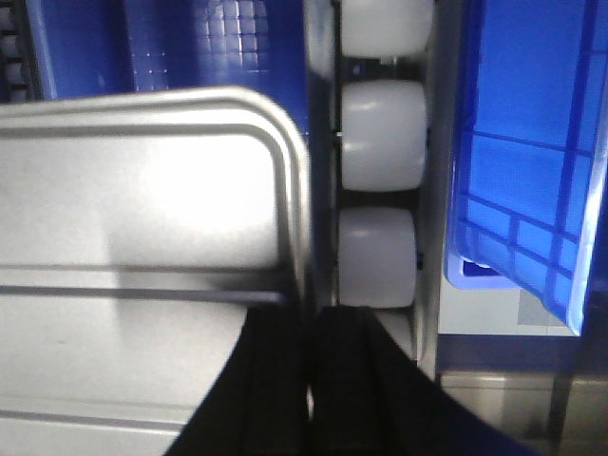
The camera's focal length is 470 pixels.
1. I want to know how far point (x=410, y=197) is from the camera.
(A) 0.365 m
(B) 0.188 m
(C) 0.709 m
(B) 0.188 m
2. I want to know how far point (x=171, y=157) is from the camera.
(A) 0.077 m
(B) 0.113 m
(B) 0.113 m
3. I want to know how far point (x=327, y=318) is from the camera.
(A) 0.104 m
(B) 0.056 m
(A) 0.104 m
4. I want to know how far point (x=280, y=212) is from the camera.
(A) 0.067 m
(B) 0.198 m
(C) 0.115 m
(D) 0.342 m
(C) 0.115 m
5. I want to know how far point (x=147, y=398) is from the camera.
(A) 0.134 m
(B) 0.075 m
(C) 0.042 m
(A) 0.134 m
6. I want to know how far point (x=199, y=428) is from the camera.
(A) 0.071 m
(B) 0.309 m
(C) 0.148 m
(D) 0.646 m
(A) 0.071 m
